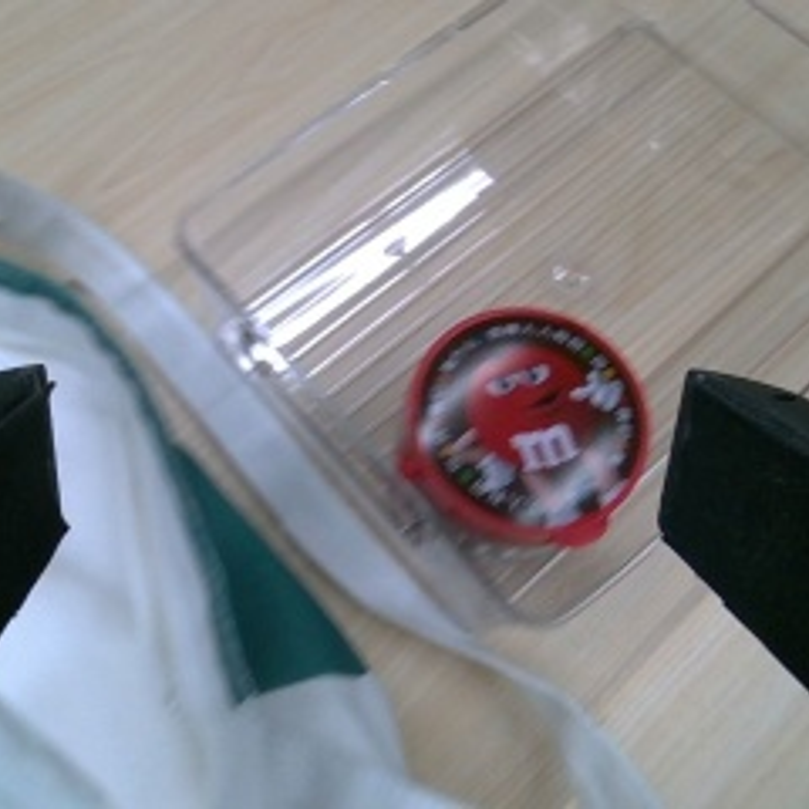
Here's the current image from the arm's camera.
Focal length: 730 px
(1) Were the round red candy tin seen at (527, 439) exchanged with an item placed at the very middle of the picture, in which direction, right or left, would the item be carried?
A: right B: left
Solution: A
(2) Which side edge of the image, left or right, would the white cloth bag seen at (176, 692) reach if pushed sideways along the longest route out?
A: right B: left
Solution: A
